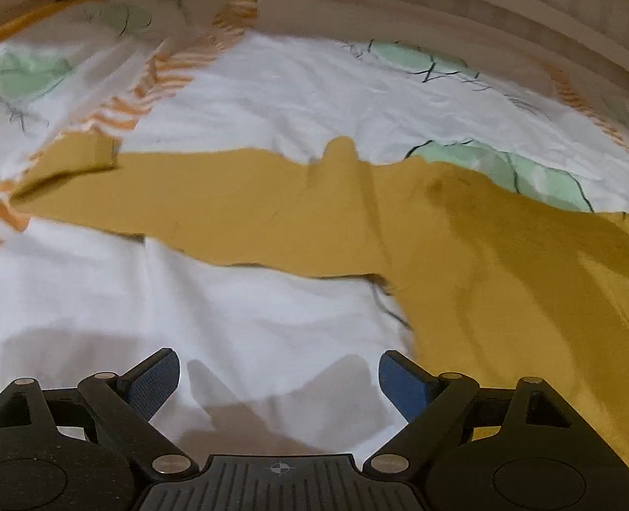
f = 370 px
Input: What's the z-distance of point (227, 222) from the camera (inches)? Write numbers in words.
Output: eight inches
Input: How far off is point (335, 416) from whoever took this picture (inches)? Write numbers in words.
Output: six inches
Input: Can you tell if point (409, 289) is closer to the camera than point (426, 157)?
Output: yes
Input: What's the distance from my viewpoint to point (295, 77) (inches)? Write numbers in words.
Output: seventeen inches
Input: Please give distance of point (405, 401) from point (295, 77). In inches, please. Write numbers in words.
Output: seventeen inches
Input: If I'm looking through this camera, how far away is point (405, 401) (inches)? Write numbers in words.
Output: four inches
